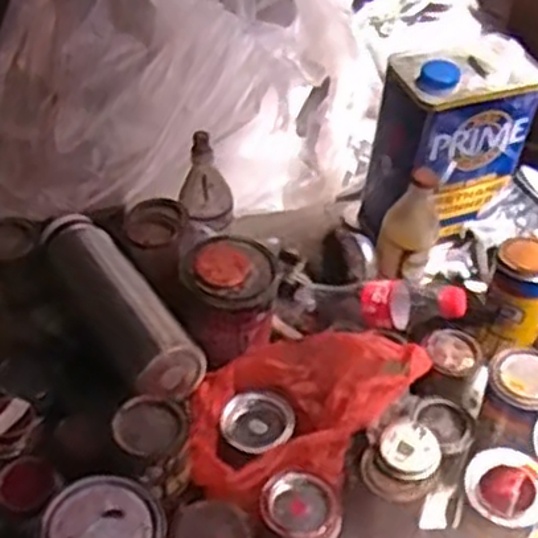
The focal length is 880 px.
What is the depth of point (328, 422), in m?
0.835
